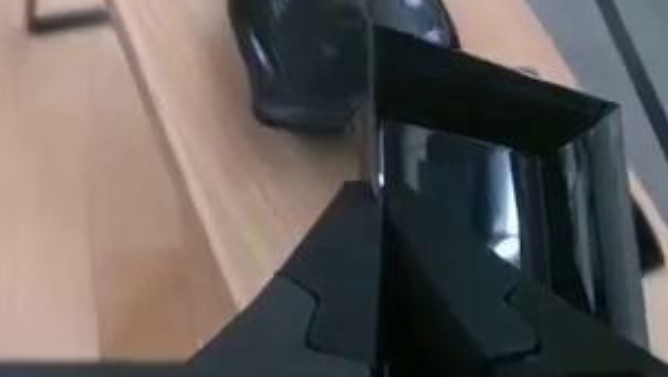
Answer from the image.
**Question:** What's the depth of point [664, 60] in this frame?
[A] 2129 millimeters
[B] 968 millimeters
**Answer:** [A]

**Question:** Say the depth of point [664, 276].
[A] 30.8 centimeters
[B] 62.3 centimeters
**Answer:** [A]

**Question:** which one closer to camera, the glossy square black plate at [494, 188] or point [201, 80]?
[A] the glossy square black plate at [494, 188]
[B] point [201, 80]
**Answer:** [A]

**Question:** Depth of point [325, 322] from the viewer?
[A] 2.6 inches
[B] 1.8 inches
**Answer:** [A]

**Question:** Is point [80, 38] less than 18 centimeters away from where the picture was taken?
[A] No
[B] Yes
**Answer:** [A]

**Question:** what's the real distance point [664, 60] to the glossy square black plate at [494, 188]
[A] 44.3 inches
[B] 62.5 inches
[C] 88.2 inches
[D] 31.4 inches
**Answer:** [C]

